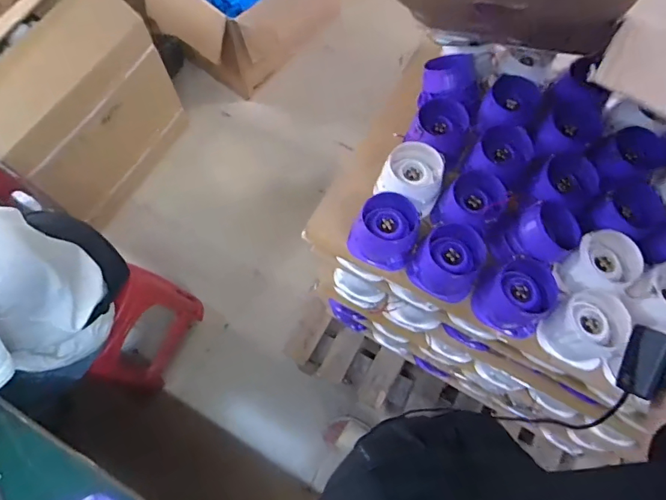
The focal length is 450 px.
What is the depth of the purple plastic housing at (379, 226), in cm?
92.7
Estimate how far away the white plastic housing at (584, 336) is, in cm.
88.0
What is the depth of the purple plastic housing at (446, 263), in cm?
90.9
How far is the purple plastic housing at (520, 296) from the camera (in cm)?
89.7
